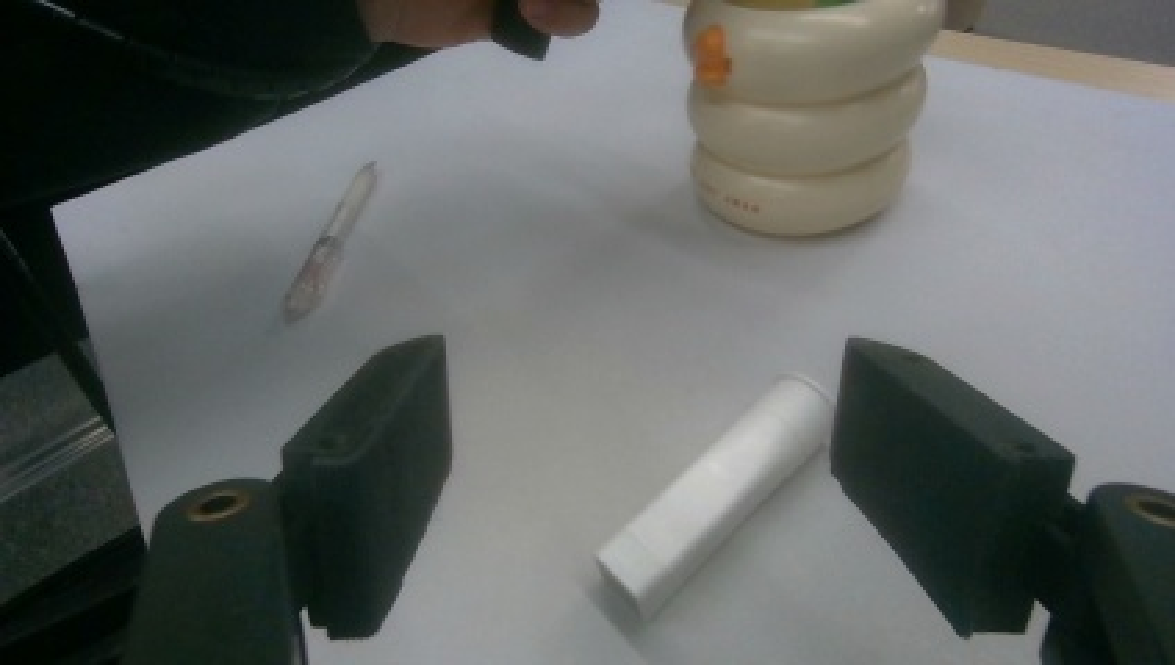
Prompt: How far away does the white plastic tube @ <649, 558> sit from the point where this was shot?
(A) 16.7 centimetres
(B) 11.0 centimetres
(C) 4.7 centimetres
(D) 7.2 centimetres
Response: (A) 16.7 centimetres

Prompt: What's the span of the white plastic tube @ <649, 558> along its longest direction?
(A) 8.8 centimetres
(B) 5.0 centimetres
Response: (A) 8.8 centimetres

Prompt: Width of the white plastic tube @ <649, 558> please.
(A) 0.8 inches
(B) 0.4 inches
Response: (A) 0.8 inches

